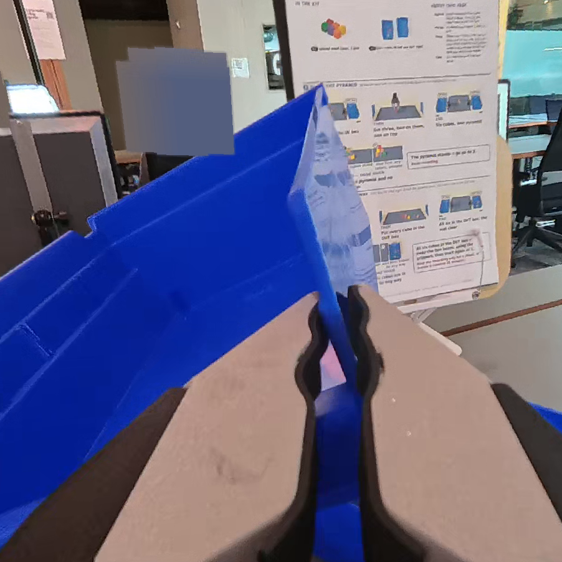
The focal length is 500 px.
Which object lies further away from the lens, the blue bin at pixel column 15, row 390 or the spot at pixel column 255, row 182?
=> spot at pixel column 255, row 182
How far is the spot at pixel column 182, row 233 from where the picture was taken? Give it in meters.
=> 0.389
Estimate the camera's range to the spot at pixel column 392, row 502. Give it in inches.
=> 2.7
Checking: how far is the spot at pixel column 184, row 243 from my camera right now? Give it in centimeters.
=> 39.1
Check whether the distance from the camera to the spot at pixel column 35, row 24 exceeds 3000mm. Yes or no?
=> yes
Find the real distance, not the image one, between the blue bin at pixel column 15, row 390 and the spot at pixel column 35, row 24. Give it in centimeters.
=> 495.9
